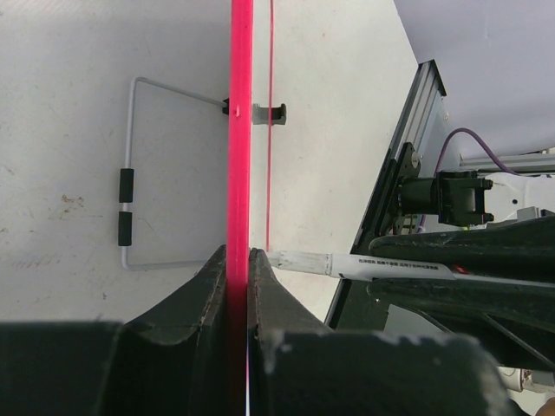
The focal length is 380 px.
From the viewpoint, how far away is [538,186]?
50.0 cm

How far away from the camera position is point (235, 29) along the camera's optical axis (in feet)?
0.349

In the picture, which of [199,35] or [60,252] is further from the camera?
[199,35]

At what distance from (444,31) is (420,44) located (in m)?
0.046

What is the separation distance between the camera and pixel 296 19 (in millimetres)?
449

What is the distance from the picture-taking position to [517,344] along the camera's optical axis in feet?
0.525

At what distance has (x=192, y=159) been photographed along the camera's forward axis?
1.109 feet

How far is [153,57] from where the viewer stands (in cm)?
30.7

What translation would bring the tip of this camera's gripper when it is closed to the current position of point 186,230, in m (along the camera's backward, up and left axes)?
(-0.187, -0.002, 0.068)

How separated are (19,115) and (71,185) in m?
0.055

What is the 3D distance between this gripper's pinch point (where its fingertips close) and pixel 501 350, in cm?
12.0

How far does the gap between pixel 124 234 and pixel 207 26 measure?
0.685 feet

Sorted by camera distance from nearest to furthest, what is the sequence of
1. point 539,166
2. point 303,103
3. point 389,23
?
point 303,103, point 389,23, point 539,166

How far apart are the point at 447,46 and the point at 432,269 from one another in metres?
0.726

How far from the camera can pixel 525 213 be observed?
1.602ft

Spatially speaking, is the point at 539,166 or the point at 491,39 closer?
the point at 491,39

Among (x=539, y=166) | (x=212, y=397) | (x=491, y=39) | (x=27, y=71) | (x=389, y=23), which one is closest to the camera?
(x=212, y=397)

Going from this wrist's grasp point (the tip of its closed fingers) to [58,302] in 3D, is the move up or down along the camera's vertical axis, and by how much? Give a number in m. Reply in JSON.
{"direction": "down", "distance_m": 0.047}

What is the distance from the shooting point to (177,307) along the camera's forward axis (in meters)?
0.085

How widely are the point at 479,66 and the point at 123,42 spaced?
69.4cm

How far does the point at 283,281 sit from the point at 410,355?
41.2cm

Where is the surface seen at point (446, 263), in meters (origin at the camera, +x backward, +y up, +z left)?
(-0.146, -0.021, -0.064)

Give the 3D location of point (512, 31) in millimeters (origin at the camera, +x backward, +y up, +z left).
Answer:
(-666, 302, -401)

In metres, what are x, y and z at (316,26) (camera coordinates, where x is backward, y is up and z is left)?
(-0.480, 0.230, -0.048)

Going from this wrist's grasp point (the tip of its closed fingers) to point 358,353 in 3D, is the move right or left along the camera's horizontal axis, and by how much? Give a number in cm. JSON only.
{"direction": "right", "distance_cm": 2.2}

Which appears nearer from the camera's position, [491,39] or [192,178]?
[192,178]

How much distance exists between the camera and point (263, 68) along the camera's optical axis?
0.408 m
